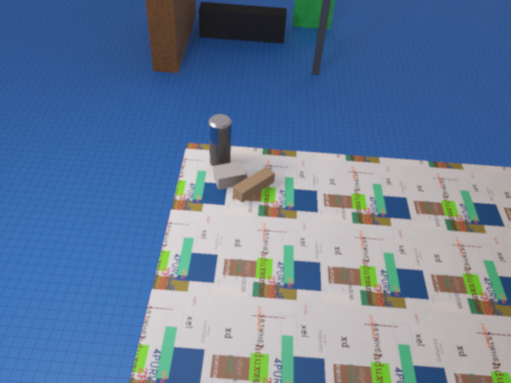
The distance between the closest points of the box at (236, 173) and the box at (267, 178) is 7 millimeters.
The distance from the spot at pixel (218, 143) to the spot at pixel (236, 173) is 84 millimeters.
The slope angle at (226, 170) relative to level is 0°.
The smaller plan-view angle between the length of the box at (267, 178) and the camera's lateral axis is 44°.
